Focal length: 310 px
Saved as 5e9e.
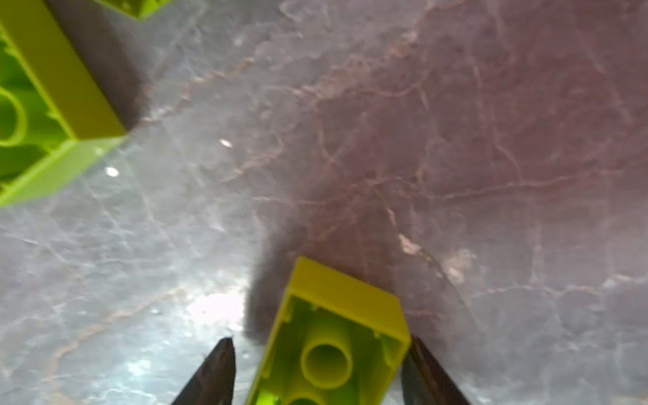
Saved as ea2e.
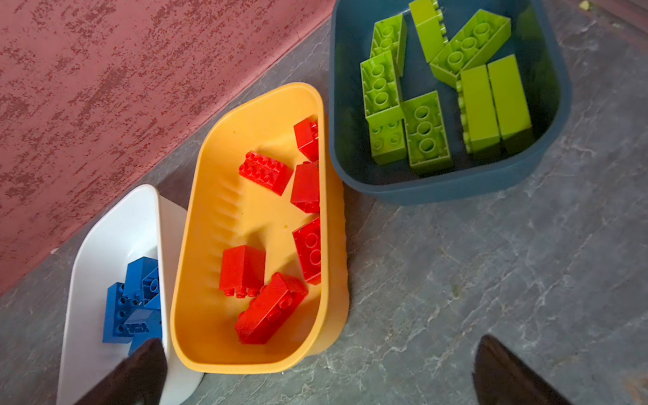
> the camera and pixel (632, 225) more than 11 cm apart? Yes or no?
yes
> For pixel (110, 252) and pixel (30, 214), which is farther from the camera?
pixel (30, 214)
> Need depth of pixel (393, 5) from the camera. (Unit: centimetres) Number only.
34.3
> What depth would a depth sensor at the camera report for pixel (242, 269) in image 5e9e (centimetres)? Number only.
10.2
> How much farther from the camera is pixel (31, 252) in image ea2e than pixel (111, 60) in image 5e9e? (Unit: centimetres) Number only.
53.8
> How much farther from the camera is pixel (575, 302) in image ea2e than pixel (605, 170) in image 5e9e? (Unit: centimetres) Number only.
12.1
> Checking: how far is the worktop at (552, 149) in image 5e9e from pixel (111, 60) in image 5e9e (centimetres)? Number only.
12.9
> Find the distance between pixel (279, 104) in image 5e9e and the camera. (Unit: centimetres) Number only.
9.0
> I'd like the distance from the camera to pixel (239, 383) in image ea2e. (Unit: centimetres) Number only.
31.0
